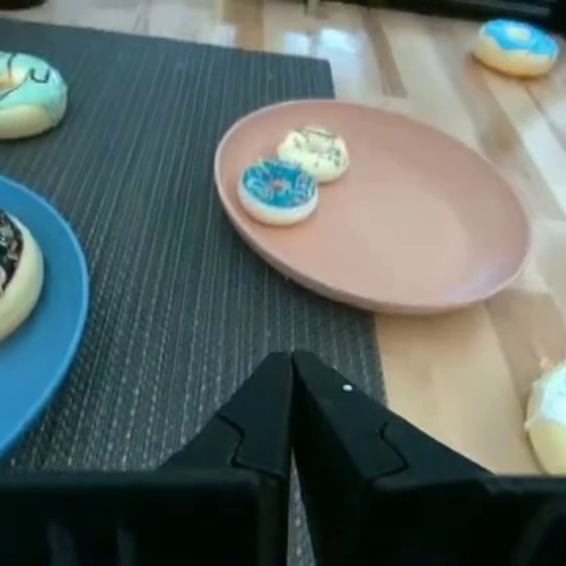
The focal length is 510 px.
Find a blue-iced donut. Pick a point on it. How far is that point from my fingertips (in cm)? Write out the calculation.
Where the fingertips would meet: at (295, 379), depth ≈ 11.0 cm
Blue-iced donut: at (514, 47), depth ≈ 47.6 cm
Ahead = object depth - fingertip depth = 47.6 - 11.0 = 36.6 cm
Right of the fingertips ≈ 24.1 cm
Down from the fingertips ≈ -24.8 cm
Distance = √(ahead² + right² + down²) = √(36.6² + 24.1² + (-24.8)²) = 50.4 cm
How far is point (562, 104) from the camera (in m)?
0.461
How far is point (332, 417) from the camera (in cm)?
7.4
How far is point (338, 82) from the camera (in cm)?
43.4
